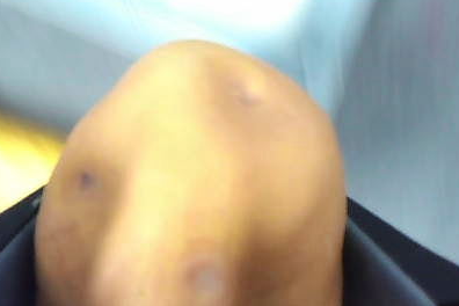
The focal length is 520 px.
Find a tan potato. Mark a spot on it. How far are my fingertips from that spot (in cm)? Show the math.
Where the fingertips would meet: at (186, 194), depth ~ 13.4 cm
Tan potato: at (194, 202), depth ~ 8.1 cm
Ahead = object depth - fingertip depth = 8.1 - 13.4 = -5.3 cm
Right of the fingertips ~ 0.1 cm
Down from the fingertips ~ -0.9 cm
Total distance = sqrt(ahead**2 + right**2 + down**2) = sqrt((-5.3)**2 + 0.1**2 + (-0.9)**2) = 5.4 cm
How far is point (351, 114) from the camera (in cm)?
22.7
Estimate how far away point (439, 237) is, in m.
0.22
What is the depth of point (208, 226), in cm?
8.0
